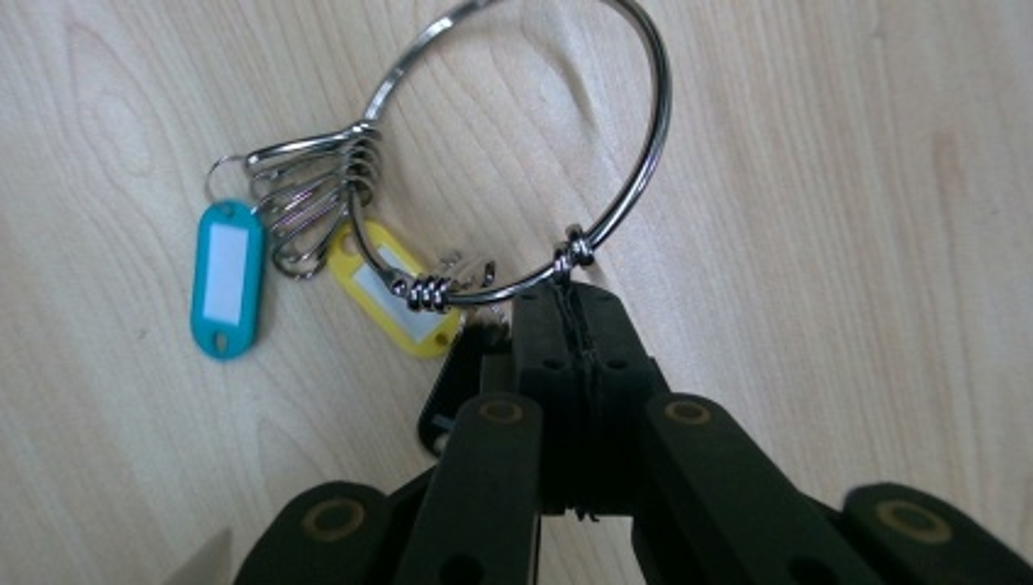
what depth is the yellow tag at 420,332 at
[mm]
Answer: It's 155 millimeters away.
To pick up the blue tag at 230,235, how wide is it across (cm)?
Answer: 1.7 centimeters, roughly.
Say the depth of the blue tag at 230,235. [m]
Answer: 0.144 meters.
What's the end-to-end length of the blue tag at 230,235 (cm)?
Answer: It comes to about 4.4 centimeters.
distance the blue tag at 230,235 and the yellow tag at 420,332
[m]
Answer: Approximately 0.058 meters.
